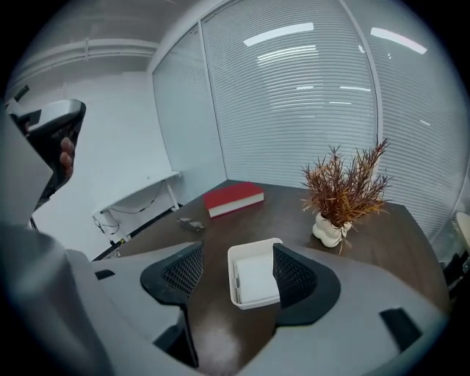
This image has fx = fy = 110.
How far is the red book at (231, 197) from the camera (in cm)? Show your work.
Actual size ≈ 26.7 cm
Edge pixels: (206, 206), (261, 188)
Size in pixels = √((261 - 206)² + (206 - 188)²) = 58 px
Depth = focal length · actual size / size in pixels = 110 · 26.7 / 58 = 50.6 cm
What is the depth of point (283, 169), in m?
0.686
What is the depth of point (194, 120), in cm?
91.0
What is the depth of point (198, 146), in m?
1.029
